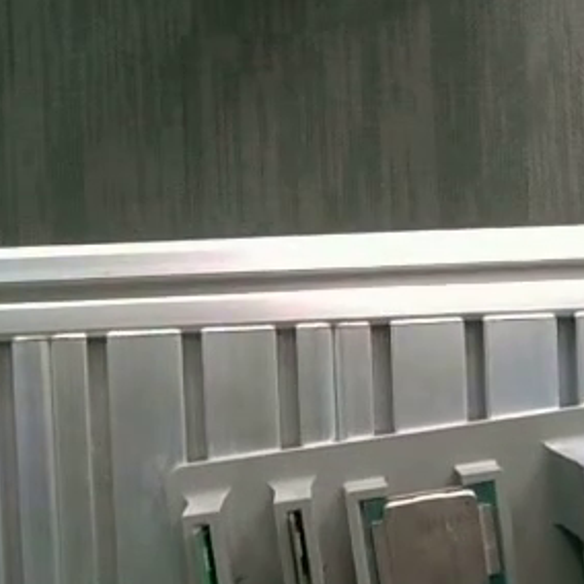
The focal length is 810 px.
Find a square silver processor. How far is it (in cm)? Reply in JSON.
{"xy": [434, 548], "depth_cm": 32.4}
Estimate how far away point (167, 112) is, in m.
1.173
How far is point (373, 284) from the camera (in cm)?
34.8
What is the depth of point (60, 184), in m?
1.162
